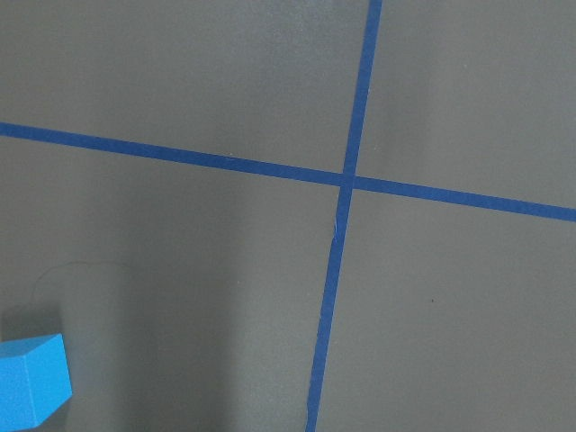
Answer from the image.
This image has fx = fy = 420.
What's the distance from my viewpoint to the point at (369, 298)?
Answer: 13.3 in
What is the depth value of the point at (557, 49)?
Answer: 13.3 in
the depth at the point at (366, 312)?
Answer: 13.4 in
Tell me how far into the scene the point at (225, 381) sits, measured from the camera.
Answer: 13.3 in
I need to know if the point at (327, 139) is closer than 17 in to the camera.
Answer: yes
